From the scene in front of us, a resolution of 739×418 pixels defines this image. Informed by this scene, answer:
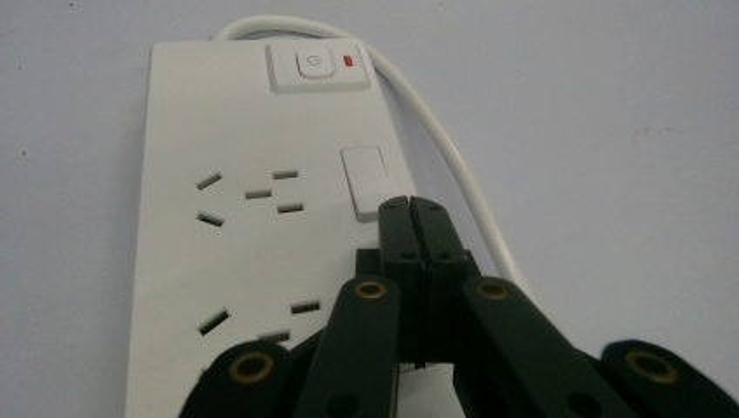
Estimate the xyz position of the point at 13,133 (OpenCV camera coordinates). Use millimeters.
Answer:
(-136, -29, 143)

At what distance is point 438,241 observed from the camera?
82 mm

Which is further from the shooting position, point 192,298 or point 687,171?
point 687,171

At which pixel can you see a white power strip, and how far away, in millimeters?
[262,227], 111 millimeters

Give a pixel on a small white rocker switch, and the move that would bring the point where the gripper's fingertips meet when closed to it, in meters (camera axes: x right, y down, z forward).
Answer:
[366,182], offset (-0.011, -0.016, 0.010)

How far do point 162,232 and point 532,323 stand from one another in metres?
0.097

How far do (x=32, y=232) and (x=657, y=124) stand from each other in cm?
28.8

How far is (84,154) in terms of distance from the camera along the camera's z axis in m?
0.144

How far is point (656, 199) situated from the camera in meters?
0.177

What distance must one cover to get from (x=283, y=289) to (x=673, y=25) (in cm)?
32.8

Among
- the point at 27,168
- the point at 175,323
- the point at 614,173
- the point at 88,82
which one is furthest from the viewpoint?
the point at 614,173

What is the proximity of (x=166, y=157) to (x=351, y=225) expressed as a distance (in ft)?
0.205

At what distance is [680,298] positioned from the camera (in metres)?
0.151

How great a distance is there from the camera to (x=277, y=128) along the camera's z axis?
0.433 ft

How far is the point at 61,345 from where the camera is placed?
0.361 feet

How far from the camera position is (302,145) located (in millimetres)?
130

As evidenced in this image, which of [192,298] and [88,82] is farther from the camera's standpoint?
[88,82]

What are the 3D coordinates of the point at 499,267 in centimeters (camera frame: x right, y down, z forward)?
(4.2, 1.9, 12.3)

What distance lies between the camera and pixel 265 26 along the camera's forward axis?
19.0 centimetres
